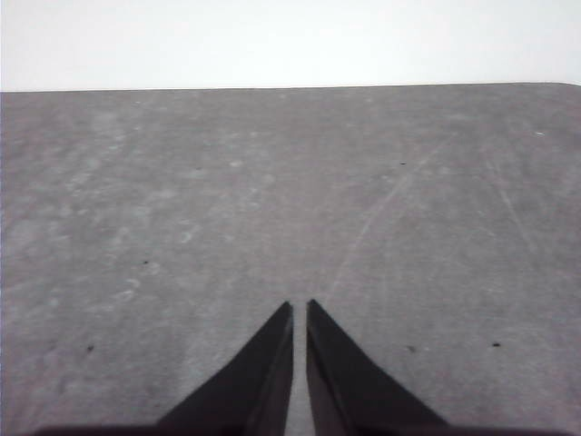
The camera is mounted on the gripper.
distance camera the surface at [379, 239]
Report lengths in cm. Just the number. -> 34.6
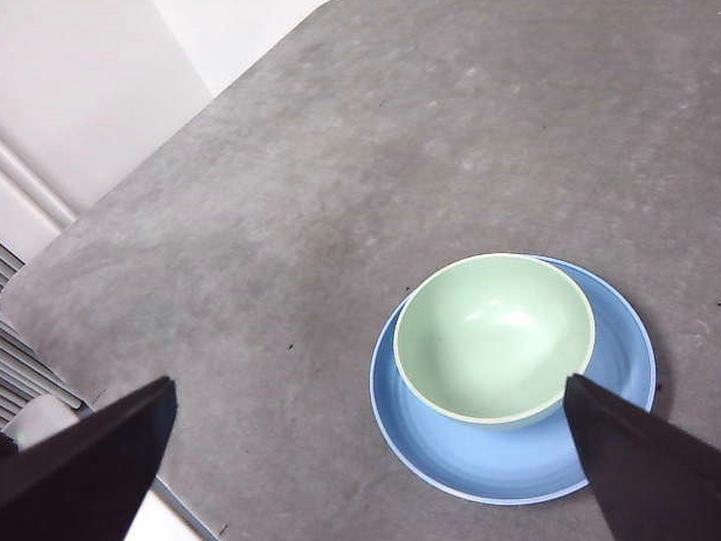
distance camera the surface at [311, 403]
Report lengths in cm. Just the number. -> 44.6
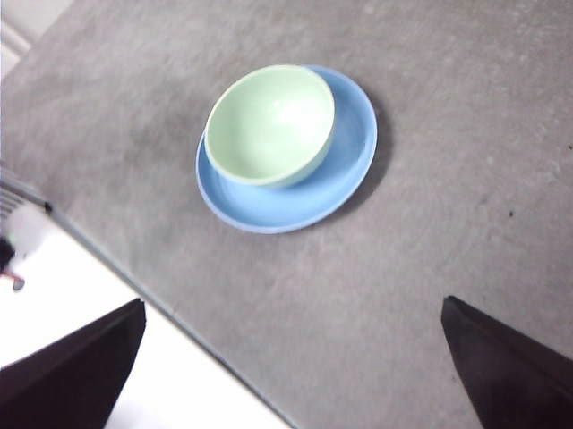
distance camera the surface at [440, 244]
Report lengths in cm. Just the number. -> 35.8
